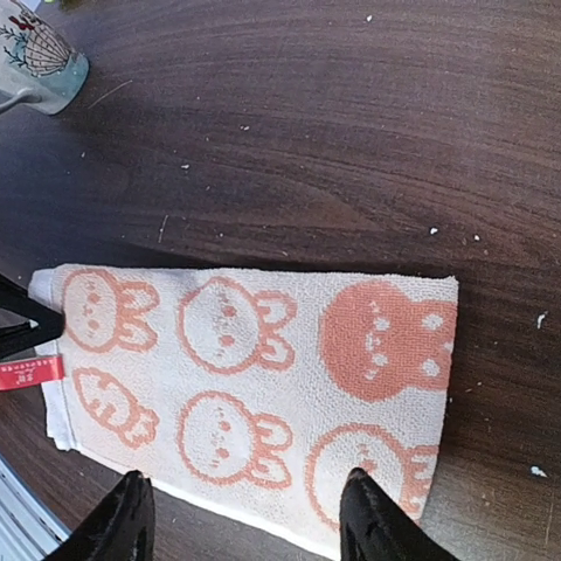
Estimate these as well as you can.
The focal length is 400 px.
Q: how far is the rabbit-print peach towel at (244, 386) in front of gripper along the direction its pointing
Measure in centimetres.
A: 8 centimetres
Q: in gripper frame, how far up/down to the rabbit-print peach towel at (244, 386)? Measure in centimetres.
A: 3 centimetres down
